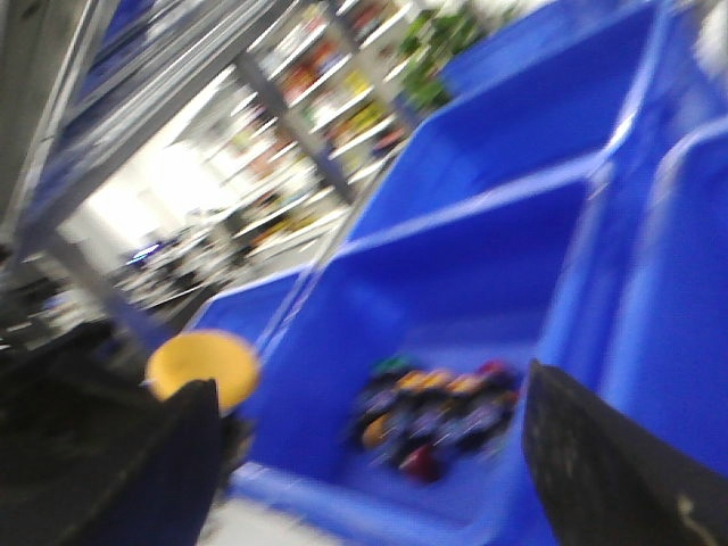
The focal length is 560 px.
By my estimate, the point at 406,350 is 30.7 in from the camera.
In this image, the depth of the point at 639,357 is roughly 11.9 in.
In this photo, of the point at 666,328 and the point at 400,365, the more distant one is the point at 400,365.
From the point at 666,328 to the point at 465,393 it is 11.5 in.
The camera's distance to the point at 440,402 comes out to 24.2 in.
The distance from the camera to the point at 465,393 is 23.3 in.
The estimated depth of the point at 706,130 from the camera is 15.3 in.
